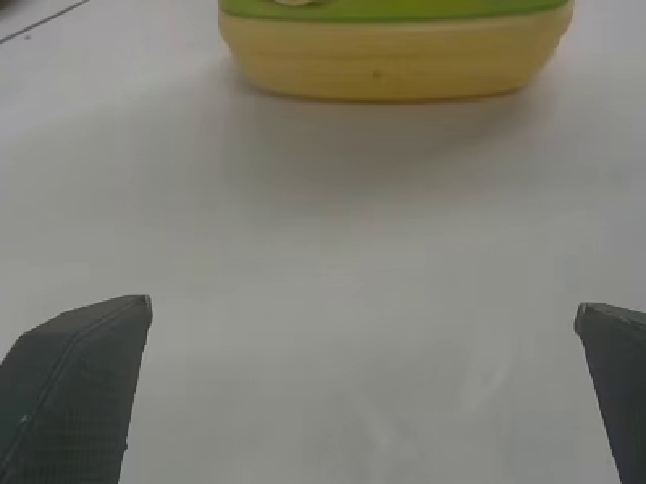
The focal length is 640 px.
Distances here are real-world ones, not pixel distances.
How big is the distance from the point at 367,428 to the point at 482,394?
0.03m

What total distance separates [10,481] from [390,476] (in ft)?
0.33

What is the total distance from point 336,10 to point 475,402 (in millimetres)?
147

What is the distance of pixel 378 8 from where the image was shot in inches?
9.00

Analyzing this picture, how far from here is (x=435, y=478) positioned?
0.14 metres

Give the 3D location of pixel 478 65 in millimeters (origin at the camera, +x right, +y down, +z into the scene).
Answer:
(58, -65, 239)

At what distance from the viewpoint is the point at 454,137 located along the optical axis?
0.780ft

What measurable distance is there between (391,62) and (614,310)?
16.6 centimetres

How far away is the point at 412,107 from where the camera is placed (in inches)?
9.93

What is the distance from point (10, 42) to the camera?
1.063 feet

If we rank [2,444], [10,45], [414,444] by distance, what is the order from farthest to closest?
[10,45] → [414,444] → [2,444]

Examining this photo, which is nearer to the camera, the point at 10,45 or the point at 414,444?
the point at 414,444

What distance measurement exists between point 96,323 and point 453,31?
19.0cm

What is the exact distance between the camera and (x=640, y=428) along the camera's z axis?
0.08 m

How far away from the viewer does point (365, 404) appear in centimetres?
15.6

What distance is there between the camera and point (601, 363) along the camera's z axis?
9.3cm

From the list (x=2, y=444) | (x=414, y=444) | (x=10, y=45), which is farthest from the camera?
(x=10, y=45)

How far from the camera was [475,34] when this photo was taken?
0.760ft

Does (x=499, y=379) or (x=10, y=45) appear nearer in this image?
(x=499, y=379)

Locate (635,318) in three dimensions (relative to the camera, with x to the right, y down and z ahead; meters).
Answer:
(0.043, 0.011, 0.087)

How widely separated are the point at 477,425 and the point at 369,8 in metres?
0.15

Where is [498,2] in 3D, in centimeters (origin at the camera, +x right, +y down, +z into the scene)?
(6.1, -8.3, 22.4)
